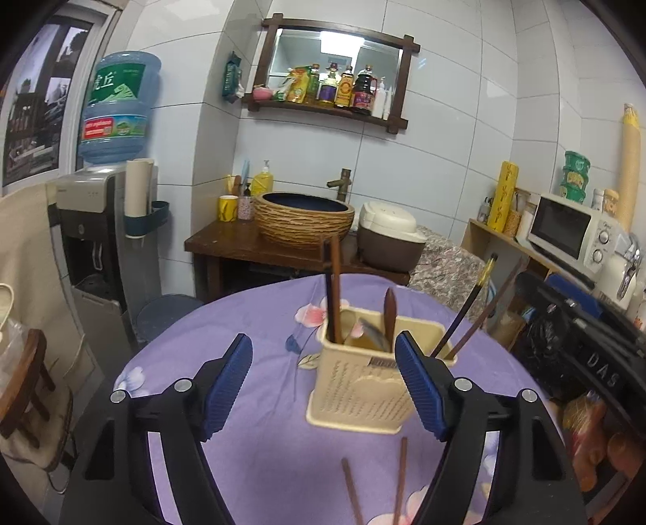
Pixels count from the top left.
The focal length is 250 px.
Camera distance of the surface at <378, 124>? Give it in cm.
99.3 cm

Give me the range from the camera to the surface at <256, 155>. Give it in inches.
41.5 in

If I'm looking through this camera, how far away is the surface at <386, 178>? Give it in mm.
1113 mm

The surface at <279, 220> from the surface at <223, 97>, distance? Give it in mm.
550 mm

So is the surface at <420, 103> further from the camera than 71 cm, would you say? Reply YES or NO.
YES

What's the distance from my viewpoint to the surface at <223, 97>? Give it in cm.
71.1 cm

